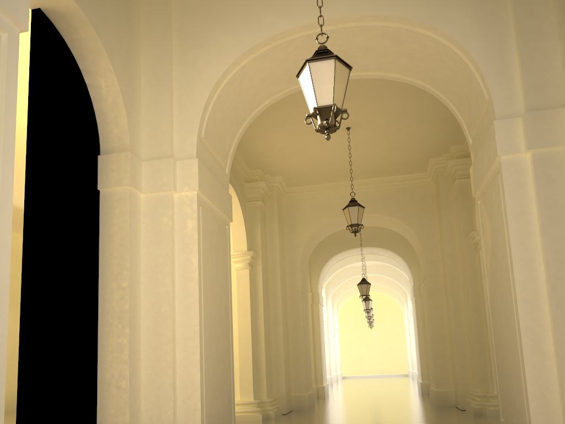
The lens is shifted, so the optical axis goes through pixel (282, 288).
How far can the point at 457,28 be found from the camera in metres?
5.73

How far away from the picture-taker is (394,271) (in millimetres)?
27309

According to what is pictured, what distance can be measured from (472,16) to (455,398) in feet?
32.0

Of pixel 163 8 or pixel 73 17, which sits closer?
pixel 73 17

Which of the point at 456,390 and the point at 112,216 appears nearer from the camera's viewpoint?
the point at 112,216

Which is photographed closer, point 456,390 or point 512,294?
point 512,294

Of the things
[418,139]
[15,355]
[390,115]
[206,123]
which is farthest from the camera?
[15,355]

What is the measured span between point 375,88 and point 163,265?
6005 mm

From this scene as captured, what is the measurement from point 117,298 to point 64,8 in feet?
10.2

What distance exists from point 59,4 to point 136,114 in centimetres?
143

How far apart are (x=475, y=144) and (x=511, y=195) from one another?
4.98ft

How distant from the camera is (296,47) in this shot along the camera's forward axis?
21.4 ft

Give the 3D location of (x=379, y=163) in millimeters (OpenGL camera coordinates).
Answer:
(2643, 3403, -13115)

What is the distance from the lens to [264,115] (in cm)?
1027

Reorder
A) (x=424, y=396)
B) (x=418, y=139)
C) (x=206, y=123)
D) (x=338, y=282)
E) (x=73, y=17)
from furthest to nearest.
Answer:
(x=338, y=282) → (x=424, y=396) → (x=418, y=139) → (x=206, y=123) → (x=73, y=17)

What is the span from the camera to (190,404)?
5728mm

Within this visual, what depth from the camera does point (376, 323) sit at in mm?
39961

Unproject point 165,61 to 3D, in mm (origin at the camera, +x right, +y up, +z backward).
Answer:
(-1535, 2977, -6324)

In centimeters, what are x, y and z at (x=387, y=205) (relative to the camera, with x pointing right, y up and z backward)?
(309, 245, -1419)

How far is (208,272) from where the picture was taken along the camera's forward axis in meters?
6.32

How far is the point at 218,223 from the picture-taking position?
6.89 m

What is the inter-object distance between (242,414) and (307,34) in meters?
8.56

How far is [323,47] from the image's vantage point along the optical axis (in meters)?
4.31
